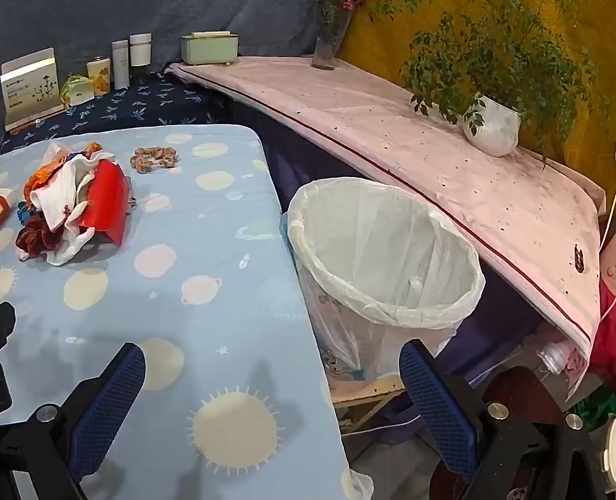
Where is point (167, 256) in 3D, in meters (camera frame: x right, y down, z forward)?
(-0.146, 0.006, 0.307)

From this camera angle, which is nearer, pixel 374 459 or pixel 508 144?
pixel 508 144

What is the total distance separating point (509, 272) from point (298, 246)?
288mm

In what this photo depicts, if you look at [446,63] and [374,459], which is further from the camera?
[374,459]

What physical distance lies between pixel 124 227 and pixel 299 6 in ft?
4.11

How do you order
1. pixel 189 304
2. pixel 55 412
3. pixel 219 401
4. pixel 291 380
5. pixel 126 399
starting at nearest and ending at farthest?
pixel 55 412
pixel 126 399
pixel 219 401
pixel 291 380
pixel 189 304

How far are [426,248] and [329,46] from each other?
3.372ft

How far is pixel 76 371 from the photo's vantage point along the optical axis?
0.19 meters

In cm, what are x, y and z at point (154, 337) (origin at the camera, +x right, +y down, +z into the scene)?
(-12.9, 7.5, 23.7)

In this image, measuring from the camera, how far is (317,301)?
12.92 inches

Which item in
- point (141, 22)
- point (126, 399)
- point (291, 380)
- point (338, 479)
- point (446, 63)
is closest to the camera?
point (126, 399)

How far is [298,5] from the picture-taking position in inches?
40.77

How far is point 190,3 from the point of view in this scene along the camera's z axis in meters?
0.83

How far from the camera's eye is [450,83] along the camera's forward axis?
0.64 meters

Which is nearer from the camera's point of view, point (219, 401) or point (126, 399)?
point (126, 399)

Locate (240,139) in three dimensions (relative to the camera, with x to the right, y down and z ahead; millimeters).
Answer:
(-121, -204, 545)

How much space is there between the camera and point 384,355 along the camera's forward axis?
1.065ft

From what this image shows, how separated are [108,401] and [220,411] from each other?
0.507ft

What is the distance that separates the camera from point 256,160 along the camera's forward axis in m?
0.49

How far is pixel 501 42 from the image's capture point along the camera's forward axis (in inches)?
20.51

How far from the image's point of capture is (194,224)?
1.153ft

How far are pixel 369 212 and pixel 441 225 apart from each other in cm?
12.0
